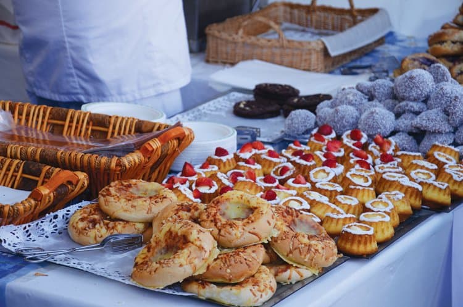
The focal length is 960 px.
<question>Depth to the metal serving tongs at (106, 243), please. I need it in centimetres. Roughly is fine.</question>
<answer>134 centimetres</answer>
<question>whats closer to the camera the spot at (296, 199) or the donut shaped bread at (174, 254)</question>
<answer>the donut shaped bread at (174, 254)</answer>
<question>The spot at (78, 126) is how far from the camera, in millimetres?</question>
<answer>1663 millimetres</answer>
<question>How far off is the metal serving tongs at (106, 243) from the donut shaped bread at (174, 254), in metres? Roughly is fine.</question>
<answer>0.14 metres</answer>
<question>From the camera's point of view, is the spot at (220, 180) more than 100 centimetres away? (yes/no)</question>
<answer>yes</answer>
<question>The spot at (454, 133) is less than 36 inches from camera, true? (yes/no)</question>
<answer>no</answer>
